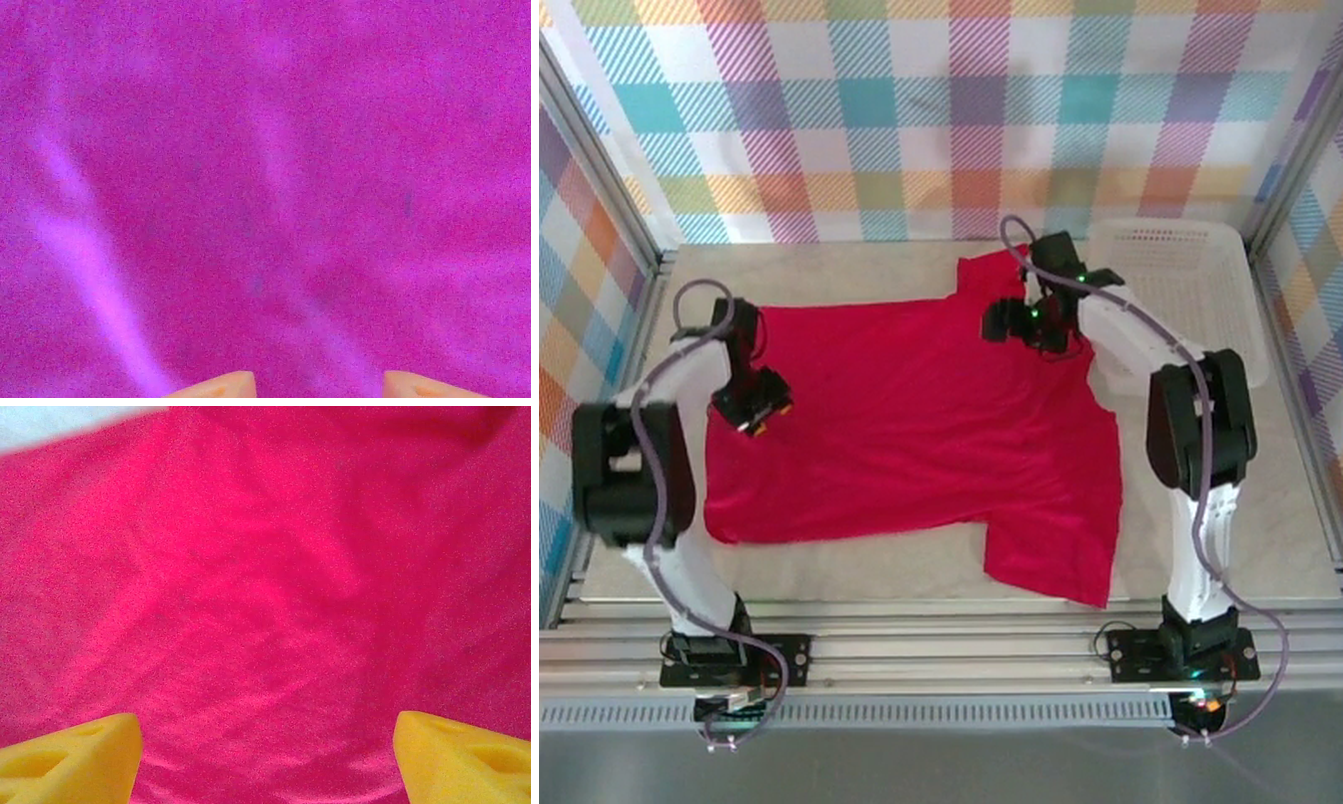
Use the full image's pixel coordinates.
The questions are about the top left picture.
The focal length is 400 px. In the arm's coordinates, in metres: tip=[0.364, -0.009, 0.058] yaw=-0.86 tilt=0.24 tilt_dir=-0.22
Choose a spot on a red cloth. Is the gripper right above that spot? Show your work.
Red cloth: pixel (322, 201)
Going straight down, the gripper lands at: (296, 319)
Gap right in the picture ≈ 0.008 m
Gap up in the picture ≈ 0.038 m
Picture right, in the arm's axes = (cos(yaw), sin(yaw)) = (cos(-0.86), sin(-0.86)) = (0.652, -0.758)
Picture up, in the arm's axes = (-sin(yaw), cos(yaw)) = (0.758, 0.652)
Move = gap right × picture right + gap up × picture up = 0.008 × (0.652, -0.758) + 0.038 × (0.758, 0.652) = (0.034, 0.019) m
New position = tip + move = (0.364, -0.009) + (0.034, 0.019) = (0.398, 0.010) m
Distance to move = √(0.034² + 0.019²) = 0.039 m
Lined up (within 0.02 m)? 0.039 ≥ 0.02, so no
